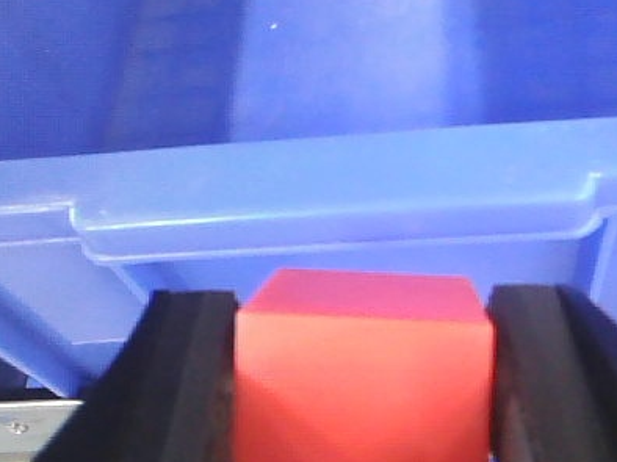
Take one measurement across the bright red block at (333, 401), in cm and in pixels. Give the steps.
Actual span ≈ 3.0 cm
Edge pixels: (234, 400), (491, 405)
Span in pixels = √((491 − 234)² + (405 − 400)²) = 257 px
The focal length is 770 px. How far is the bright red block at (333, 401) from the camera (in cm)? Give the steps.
Depth = focal length × actual span / span in pixels = 770 × 3.0 / 257 = 9.0 cm
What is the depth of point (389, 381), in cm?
9.4
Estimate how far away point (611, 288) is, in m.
0.244
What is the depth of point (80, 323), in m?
0.275
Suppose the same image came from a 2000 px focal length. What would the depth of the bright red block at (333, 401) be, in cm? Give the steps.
Depth = focal length × actual span / span in pixels = 2000 × 3.0 / 257 = 23.3 cm
